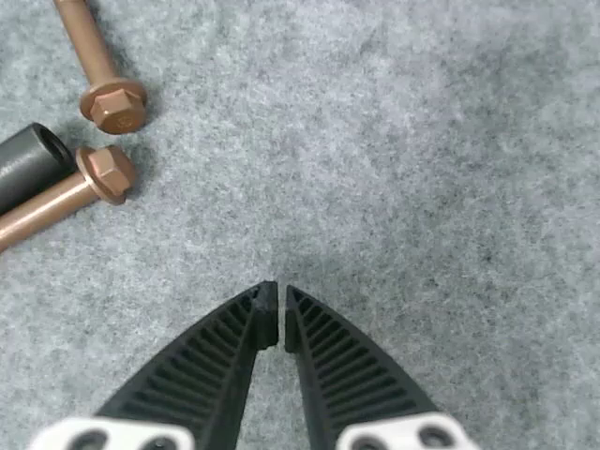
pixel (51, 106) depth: 14.7 centimetres
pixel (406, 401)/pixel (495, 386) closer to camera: pixel (406, 401)
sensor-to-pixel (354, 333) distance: 10.6 centimetres
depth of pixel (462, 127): 14.7 centimetres
